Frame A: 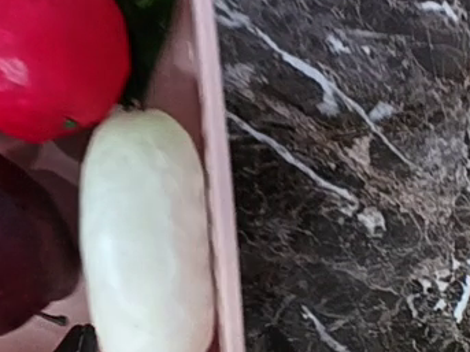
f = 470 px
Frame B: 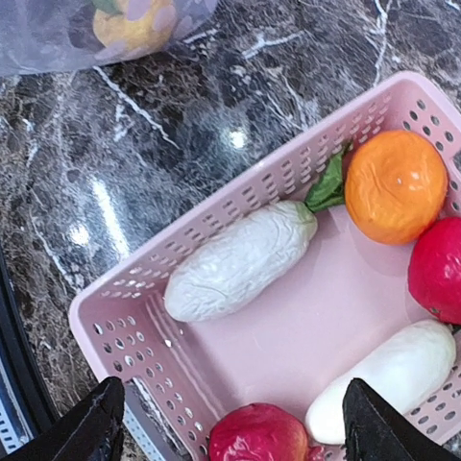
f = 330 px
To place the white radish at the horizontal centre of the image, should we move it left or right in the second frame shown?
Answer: left
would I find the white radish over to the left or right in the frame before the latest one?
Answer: left
